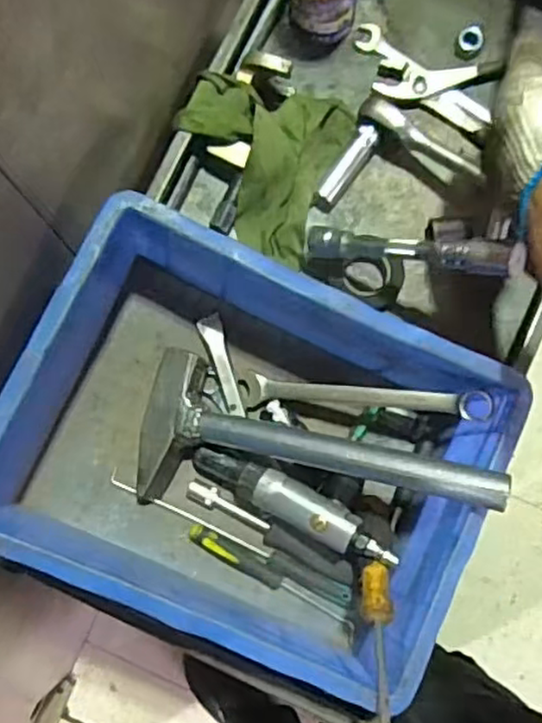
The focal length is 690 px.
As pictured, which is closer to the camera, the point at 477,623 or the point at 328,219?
the point at 328,219

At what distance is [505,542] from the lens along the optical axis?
4.230 ft

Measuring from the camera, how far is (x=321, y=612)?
1.883 ft

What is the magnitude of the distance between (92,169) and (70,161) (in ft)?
0.131

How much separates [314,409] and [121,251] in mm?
214

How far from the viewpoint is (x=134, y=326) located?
0.591m

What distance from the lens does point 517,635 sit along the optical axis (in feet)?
4.121

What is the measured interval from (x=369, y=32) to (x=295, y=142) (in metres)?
0.138

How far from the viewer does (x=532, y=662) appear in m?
1.239

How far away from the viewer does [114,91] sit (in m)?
0.491

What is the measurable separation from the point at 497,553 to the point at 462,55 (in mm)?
932

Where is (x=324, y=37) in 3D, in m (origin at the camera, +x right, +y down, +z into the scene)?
(0.051, -0.304, 0.663)

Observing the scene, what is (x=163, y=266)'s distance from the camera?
1.884 feet

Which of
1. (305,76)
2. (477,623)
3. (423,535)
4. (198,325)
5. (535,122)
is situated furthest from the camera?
(477,623)

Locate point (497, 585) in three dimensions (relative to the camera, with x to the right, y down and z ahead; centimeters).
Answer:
(42.8, 42.3, 128.1)

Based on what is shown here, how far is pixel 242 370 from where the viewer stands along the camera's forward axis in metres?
0.592

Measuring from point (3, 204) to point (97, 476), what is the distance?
0.252 m

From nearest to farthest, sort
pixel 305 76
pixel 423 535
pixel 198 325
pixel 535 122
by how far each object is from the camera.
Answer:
1. pixel 535 122
2. pixel 423 535
3. pixel 198 325
4. pixel 305 76

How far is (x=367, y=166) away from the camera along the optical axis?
2.159 feet

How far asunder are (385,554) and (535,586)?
0.894 meters

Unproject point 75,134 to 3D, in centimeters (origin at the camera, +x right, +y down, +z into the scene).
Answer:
(-12.9, -14.9, 45.9)

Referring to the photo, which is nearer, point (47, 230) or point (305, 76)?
point (47, 230)
